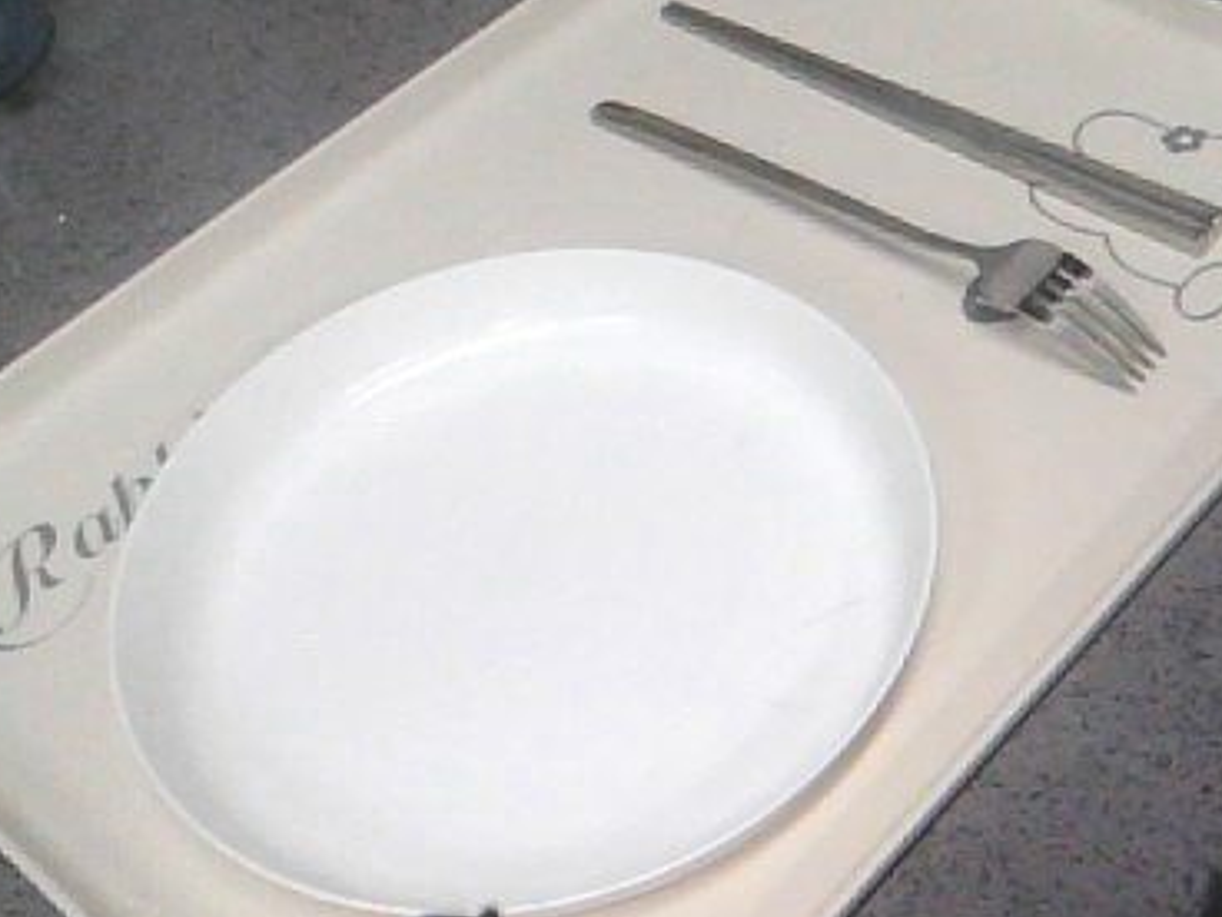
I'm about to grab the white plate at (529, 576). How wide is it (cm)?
18.1
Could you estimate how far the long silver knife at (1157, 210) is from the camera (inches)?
17.0
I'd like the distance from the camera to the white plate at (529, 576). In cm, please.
38.0
